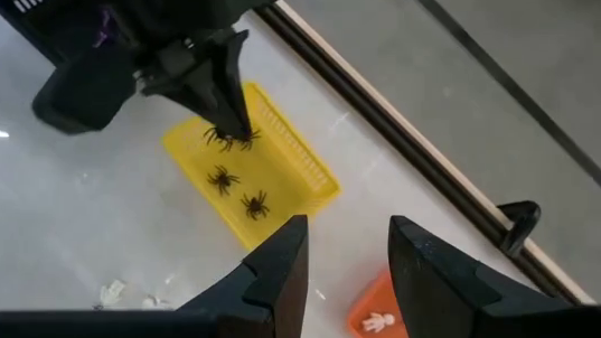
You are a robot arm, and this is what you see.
the small white skeleton seen at <377, 321> approach depth from fingertips: 22.2 centimeters
Image vertical correction to aim the fingers at the small white skeleton seen at <377, 321>: Down
fingers to the yellow basket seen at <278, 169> forward along the approach axis: 29.9 centimeters
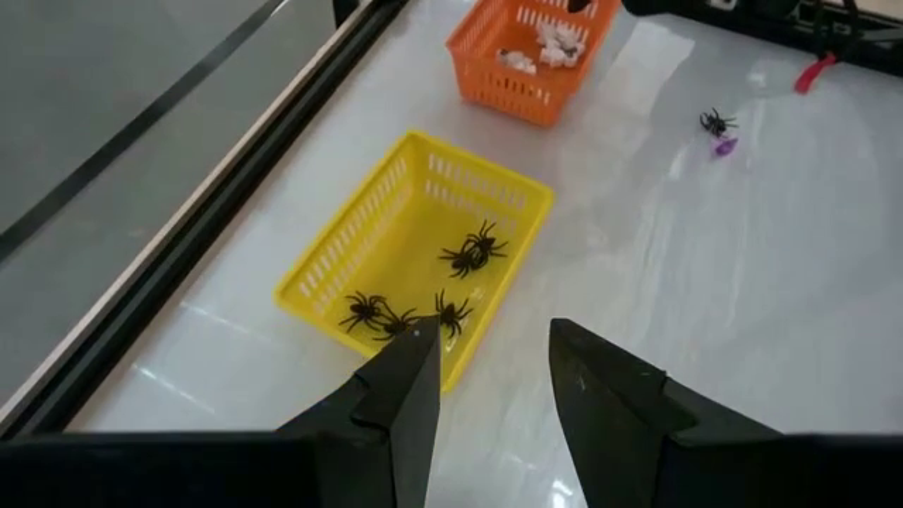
the orange basket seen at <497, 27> approach depth from fingertips: 40.1 centimeters
Image vertical correction to aim the fingers at the orange basket: Up
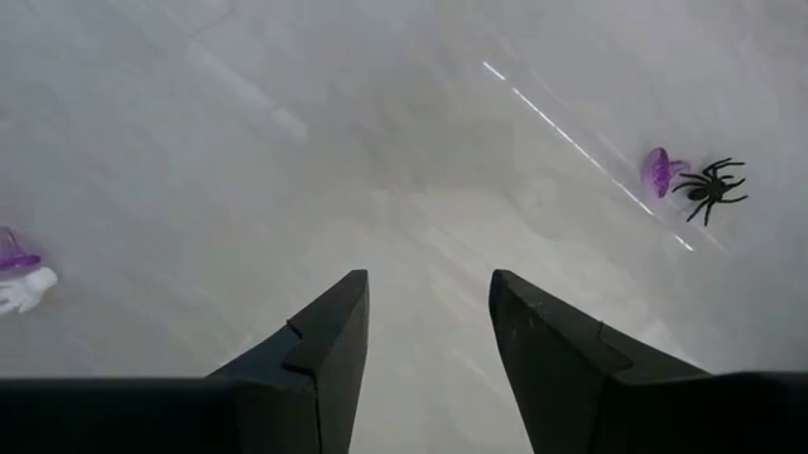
the black spider approach depth from fingertips: 10.1 centimeters
